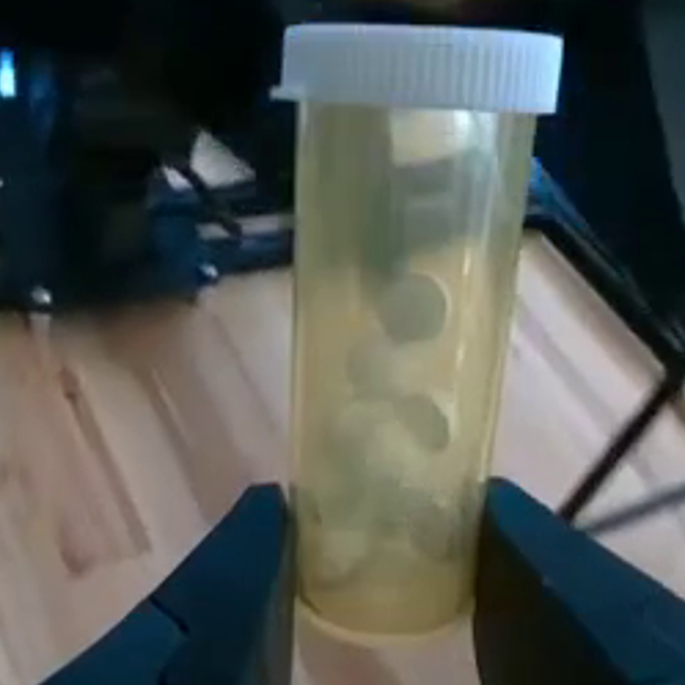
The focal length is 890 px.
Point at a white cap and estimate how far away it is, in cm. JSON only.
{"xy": [353, 64], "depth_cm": 8.7}
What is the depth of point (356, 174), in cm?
8.9
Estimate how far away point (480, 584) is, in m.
0.095
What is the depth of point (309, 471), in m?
0.099
